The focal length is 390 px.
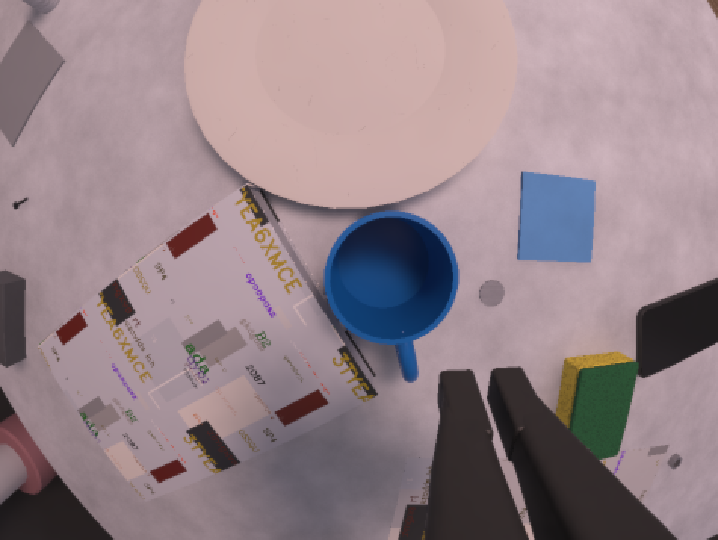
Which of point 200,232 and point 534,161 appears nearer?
point 200,232

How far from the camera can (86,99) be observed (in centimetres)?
25.9

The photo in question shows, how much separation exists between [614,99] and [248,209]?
0.989ft

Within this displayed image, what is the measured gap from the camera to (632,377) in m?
0.26

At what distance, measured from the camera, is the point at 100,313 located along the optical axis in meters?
0.25

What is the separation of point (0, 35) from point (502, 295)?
56.9 centimetres

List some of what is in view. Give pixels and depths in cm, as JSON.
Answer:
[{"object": "mug", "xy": [392, 282], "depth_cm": 27.5}, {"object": "tile", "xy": [555, 218], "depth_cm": 26.9}, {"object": "plate", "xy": [351, 61], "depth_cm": 25.4}, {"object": "coin", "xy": [492, 292], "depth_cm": 27.8}, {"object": "book", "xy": [207, 351], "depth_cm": 25.1}, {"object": "box", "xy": [5, 316], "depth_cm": 25.5}]

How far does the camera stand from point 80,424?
0.30 m

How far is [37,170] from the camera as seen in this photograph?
26.7 centimetres

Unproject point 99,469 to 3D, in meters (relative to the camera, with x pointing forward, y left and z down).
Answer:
(0.306, 0.267, 0.204)

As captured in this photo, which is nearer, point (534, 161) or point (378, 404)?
point (534, 161)

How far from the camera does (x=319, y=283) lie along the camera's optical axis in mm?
279

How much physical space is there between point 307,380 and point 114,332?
0.486 feet

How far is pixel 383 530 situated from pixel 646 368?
28.3 centimetres

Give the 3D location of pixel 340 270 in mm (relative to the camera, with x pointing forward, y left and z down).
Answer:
(274, 13, 0)

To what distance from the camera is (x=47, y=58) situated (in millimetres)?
250

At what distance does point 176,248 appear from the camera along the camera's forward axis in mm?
241
